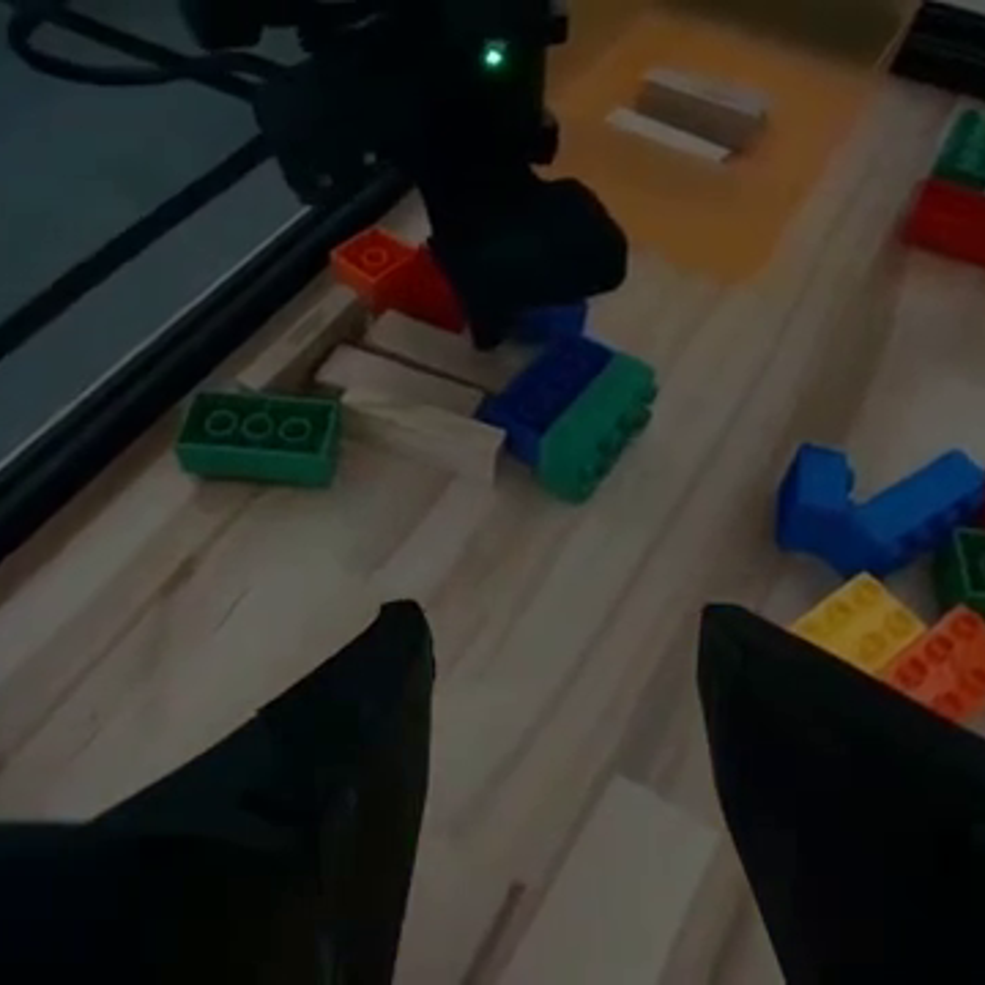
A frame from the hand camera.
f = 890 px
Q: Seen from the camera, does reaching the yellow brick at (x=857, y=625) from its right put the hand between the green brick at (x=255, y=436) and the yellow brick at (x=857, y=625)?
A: No.
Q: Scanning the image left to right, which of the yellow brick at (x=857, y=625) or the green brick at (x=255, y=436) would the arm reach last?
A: The yellow brick.
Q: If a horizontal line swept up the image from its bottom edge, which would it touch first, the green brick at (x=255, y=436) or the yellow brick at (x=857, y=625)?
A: The yellow brick.
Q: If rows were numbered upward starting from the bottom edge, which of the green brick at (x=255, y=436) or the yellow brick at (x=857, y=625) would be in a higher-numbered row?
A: The green brick.
